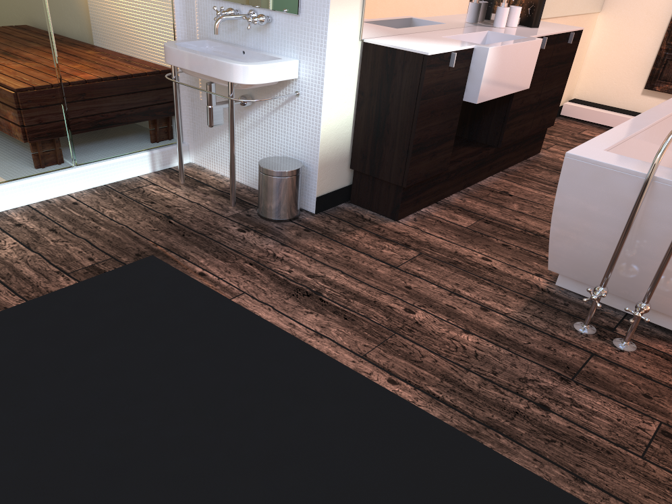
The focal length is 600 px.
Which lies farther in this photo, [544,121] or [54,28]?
[544,121]

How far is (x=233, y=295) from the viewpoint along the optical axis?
2405 millimetres

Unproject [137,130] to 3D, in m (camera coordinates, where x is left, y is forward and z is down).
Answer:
(1.10, 3.35, -0.67)

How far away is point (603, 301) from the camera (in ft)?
8.21

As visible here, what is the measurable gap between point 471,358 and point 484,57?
157 centimetres

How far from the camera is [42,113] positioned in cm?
291

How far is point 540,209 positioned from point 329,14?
1633 mm

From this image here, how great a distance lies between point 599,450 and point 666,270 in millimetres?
779

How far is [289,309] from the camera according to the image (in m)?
2.34

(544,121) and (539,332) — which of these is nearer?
(539,332)

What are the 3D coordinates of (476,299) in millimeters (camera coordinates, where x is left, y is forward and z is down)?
(-589, 2510, 202)

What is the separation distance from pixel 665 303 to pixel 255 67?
1.95 metres

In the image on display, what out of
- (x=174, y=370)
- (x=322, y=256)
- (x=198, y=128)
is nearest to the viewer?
(x=174, y=370)

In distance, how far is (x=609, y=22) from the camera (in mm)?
5090

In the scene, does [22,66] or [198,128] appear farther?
[198,128]

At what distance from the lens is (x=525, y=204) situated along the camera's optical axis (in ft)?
11.4

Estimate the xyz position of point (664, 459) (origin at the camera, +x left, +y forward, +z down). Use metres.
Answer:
(-1.00, 1.79, 0.63)

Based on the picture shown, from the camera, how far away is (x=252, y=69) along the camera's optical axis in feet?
8.76

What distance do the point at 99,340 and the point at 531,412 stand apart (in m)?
1.51

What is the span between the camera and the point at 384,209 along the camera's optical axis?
3.17 metres

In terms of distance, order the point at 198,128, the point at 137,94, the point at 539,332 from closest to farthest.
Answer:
the point at 539,332 < the point at 137,94 < the point at 198,128

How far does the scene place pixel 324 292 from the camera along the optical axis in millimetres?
2473

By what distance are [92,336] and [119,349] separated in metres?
0.05
